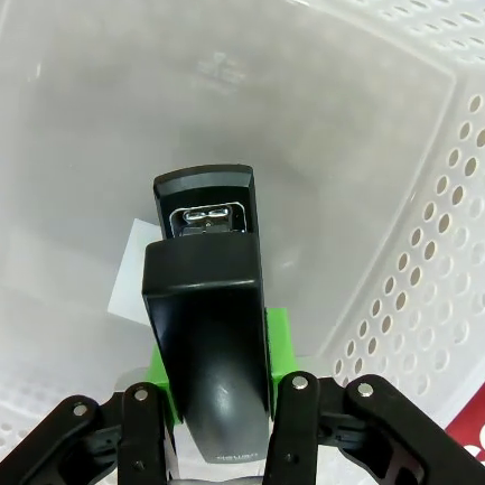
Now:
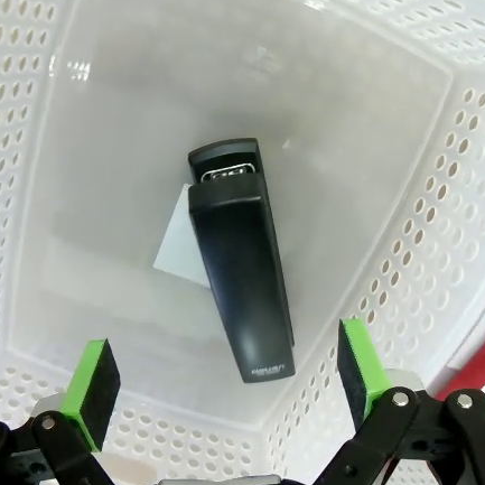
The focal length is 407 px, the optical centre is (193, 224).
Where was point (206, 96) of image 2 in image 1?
[157, 116]
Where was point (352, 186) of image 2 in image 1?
[336, 215]
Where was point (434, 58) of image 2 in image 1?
[433, 59]
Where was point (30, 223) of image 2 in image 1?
out of view
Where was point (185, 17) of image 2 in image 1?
[128, 21]
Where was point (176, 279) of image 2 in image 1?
[136, 323]
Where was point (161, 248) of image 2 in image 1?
[117, 290]
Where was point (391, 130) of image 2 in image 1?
[383, 147]
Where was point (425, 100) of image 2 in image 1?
[423, 110]
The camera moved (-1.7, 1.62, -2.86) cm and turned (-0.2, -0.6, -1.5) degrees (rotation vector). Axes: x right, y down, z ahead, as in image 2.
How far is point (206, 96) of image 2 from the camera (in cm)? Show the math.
Match in image 1: (157, 116)
Lens distortion: small
Without the rotation = (157, 116) rotated by (0.2, 0.6, 1.5) degrees = (164, 114)
Shift in x = 164 − 206 = -42 px
Pixels from centre = 164 − 193 = -29 px
Depth = (focal length × move right − pixels from centre × move ahead) ÷ shift = (407 × (-1.7) − (-29) × (-2.86)) ÷ (-42) = (-691.9 − 82.94) ÷ (-42) = -774.84 ÷ (-42) = 18.4 cm
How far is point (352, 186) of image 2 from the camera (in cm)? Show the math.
Match in image 1: (336, 215)
Lens distortion: too large to triangulate
Depth ≈ 19.0 cm
